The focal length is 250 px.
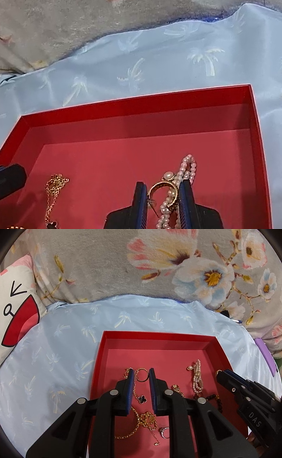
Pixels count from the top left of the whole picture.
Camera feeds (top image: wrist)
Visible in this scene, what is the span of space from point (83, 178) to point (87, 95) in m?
0.115

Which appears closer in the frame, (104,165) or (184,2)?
(104,165)

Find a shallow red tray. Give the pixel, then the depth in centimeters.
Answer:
[138,104], 21.7 centimeters

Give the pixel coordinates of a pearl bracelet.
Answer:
(176, 216)

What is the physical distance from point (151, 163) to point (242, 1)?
0.800 ft

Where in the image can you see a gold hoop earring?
(162, 191)

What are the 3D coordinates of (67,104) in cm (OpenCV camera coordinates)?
(-9.6, -1.3, 31.9)

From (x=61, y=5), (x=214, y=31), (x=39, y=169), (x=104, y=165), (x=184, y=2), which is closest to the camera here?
(x=104, y=165)

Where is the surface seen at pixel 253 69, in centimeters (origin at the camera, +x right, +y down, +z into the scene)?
(11.0, -4.7, 22.8)

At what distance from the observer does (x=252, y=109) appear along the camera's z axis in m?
0.162

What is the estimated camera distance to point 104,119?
23.8 cm

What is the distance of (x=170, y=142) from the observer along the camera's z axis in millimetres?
227

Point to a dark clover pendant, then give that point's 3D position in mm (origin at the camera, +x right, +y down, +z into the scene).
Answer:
(51, 226), at (-82, 98, 199)

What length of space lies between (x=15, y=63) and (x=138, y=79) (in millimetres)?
335

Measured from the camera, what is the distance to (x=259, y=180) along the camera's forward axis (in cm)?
14.4

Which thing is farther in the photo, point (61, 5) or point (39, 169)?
point (61, 5)

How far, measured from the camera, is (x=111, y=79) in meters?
0.306

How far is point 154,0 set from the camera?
1.071 feet

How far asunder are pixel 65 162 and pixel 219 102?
167mm

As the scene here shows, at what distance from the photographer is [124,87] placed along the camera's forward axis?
0.931 ft

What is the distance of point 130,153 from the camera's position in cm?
23.4
